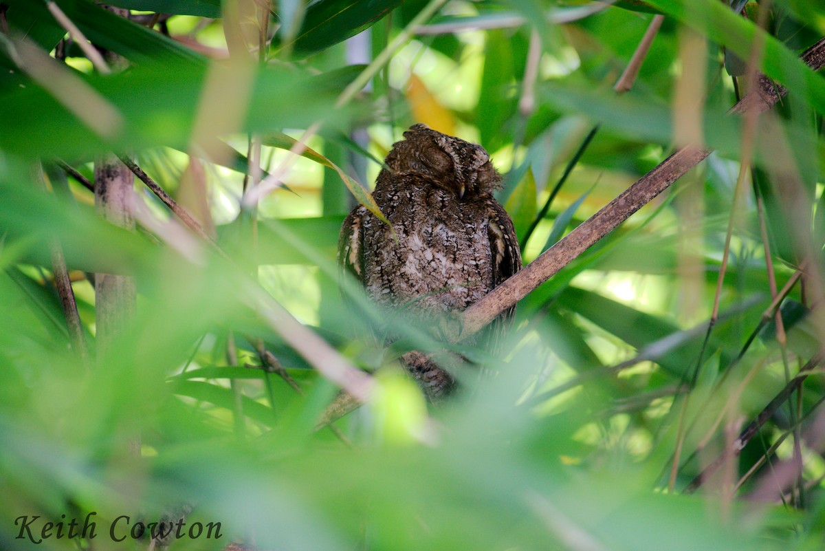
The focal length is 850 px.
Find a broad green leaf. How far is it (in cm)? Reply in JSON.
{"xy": [634, 328], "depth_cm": 61.1}
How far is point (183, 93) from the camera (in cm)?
29.4
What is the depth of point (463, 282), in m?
0.65
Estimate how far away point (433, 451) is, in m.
0.31
